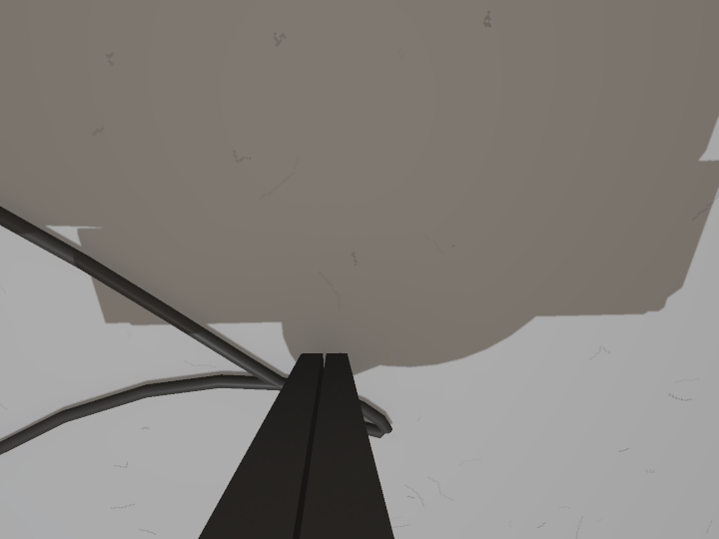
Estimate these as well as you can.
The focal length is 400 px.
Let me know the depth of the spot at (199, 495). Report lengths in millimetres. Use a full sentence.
Judging by eye, the spot at (199, 495) is 134 millimeters from the camera.

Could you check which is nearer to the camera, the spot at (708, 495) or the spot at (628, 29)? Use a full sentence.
Of the spot at (708, 495) and the spot at (628, 29), the shallower in depth is the spot at (628, 29).

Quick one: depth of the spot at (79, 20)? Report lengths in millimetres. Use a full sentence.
The spot at (79, 20) sits 78 millimeters from the camera.

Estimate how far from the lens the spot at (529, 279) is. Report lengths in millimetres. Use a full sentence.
Looking through the camera, the spot at (529, 279) is about 104 millimeters away.

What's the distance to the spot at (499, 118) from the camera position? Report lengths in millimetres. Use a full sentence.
The camera is separated from the spot at (499, 118) by 87 millimeters.

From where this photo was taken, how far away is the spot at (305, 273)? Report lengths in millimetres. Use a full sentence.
The spot at (305, 273) lies at roughly 101 millimeters from the camera.

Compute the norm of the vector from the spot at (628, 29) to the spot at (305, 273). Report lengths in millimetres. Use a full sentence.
The direct distance between the spot at (628, 29) and the spot at (305, 273) works out to 86 millimeters.

